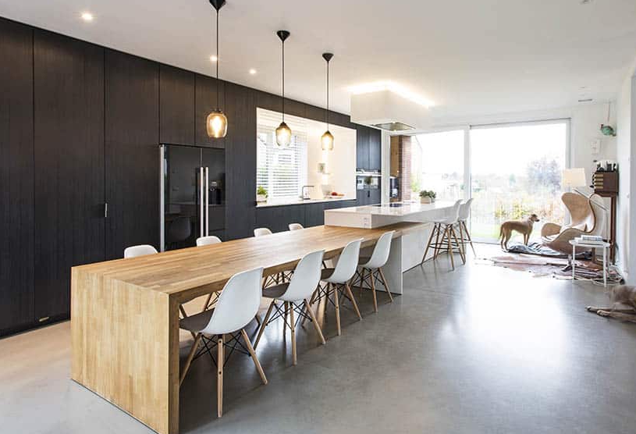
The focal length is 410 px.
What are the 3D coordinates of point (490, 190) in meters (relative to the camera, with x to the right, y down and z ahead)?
(3.81, -0.59, 9.01)

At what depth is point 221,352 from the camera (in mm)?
2364

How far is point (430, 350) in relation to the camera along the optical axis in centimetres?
325

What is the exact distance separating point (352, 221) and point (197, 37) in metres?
2.73

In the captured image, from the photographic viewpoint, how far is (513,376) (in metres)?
2.79

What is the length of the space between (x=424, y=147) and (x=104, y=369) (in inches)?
341

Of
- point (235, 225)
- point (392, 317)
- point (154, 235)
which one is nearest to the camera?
point (392, 317)

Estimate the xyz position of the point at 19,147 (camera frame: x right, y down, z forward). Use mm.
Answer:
(-2669, -616, 3631)

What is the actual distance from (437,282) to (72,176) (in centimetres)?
446

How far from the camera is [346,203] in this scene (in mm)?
8605

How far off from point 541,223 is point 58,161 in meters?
8.54

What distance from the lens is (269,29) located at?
12.4 feet

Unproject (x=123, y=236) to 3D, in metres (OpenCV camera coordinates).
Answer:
(-2.15, 0.22, 4.50)

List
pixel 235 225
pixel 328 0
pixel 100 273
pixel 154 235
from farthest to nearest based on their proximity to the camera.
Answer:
pixel 235 225
pixel 154 235
pixel 328 0
pixel 100 273

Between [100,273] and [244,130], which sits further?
[244,130]

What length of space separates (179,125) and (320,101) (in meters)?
2.94

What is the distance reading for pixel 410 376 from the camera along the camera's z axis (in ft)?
9.18

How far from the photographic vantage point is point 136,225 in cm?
462

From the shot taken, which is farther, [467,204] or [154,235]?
[467,204]

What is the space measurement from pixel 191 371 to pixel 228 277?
0.89 m

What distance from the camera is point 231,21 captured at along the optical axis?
360 centimetres

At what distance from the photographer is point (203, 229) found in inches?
205

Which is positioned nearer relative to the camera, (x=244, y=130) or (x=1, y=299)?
(x=1, y=299)
